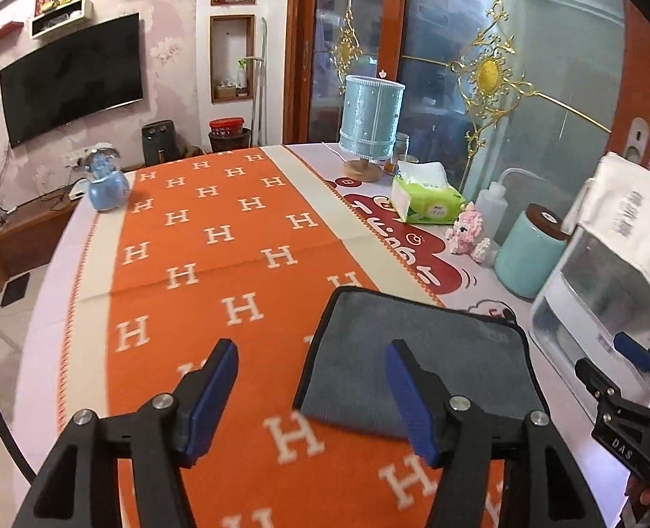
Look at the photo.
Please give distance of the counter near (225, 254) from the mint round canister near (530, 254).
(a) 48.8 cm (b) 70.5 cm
(a) 48.8 cm
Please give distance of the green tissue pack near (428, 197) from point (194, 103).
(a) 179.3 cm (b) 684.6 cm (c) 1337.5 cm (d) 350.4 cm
(a) 179.3 cm
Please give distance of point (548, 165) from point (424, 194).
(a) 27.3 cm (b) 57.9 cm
(a) 27.3 cm
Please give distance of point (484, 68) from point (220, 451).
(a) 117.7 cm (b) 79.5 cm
(b) 79.5 cm
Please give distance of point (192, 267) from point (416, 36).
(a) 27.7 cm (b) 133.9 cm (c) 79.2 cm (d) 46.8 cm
(c) 79.2 cm
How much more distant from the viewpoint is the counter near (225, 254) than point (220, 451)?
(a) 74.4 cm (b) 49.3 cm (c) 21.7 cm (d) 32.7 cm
(c) 21.7 cm
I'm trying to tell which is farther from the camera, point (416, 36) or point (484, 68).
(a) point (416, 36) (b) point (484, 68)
(a) point (416, 36)
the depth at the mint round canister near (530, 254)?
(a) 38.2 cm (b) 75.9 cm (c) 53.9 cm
(a) 38.2 cm
